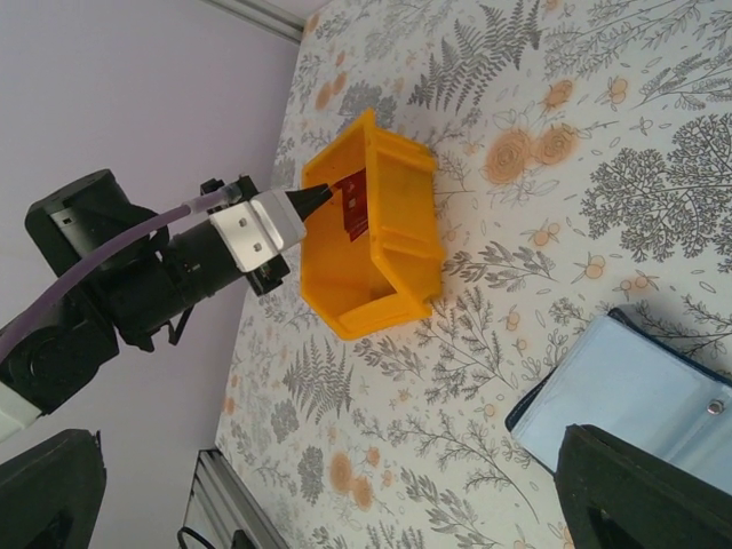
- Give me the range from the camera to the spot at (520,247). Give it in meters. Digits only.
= 0.372
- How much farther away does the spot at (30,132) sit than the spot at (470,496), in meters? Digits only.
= 0.252
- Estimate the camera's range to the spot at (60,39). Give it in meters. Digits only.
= 0.627
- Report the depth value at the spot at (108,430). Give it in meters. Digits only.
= 0.726
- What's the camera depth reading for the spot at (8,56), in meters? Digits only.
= 0.596
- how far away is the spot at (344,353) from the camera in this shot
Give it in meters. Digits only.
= 0.530
